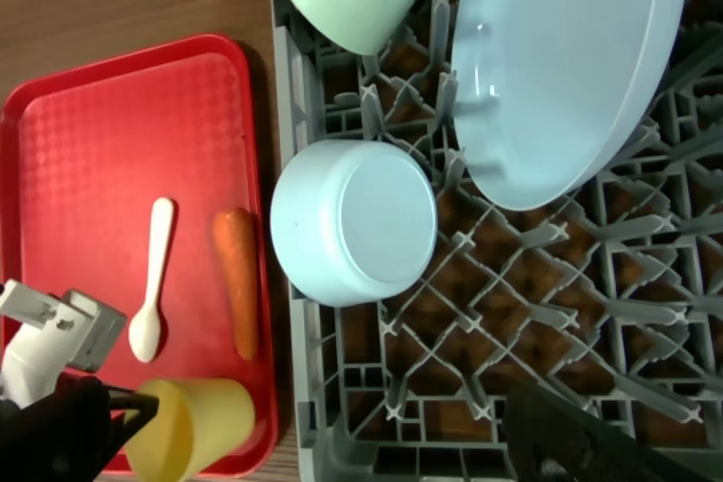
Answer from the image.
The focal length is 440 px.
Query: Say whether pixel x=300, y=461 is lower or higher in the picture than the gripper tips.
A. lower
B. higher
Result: A. lower
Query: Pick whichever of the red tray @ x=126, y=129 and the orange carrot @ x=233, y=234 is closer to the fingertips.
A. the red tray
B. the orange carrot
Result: B. the orange carrot
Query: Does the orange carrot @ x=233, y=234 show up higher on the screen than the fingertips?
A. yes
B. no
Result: A. yes
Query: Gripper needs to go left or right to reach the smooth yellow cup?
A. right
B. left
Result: B. left
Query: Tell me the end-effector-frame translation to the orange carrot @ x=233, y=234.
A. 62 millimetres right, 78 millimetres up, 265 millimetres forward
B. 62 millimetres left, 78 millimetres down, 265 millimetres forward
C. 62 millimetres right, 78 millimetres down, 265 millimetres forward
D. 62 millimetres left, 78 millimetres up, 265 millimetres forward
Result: B. 62 millimetres left, 78 millimetres down, 265 millimetres forward
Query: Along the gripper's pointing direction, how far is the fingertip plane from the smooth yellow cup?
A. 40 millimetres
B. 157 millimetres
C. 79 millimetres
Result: B. 157 millimetres
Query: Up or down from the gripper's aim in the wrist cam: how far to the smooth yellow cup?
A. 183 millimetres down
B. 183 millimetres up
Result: A. 183 millimetres down
